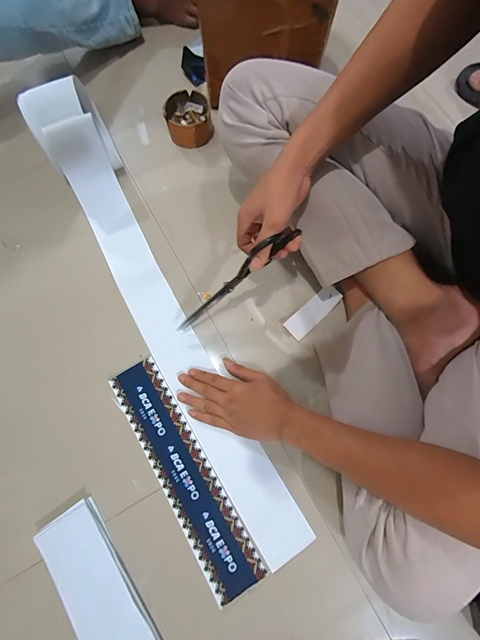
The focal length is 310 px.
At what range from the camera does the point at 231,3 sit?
47.1cm

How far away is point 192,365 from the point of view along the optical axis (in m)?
0.494

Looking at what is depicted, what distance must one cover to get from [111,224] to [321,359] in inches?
16.70

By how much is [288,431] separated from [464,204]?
1.114 ft

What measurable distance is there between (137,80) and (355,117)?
1.719 ft

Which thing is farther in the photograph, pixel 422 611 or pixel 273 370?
pixel 273 370

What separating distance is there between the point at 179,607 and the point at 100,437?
0.252m

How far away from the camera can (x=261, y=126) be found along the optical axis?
40.2cm

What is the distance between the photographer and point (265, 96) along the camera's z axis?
39.0cm

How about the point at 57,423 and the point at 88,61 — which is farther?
the point at 88,61

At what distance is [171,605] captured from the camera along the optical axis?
42.3 cm

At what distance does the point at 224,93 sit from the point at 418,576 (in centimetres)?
59.9

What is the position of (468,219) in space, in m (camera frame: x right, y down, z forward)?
(0.262, -0.115, 0.359)

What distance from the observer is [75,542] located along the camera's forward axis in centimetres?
42.5

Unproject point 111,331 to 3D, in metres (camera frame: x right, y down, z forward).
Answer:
(-0.210, 0.019, 0.511)

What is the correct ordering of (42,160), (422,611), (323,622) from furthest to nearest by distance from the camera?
(42,160) > (323,622) > (422,611)

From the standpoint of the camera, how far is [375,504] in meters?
0.353

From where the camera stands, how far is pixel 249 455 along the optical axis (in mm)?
461

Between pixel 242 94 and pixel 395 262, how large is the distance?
11.58 inches

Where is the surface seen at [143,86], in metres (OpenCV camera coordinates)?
(-0.199, -0.479, 0.643)

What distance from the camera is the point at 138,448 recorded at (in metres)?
0.469

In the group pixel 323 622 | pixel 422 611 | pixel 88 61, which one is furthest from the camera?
pixel 88 61
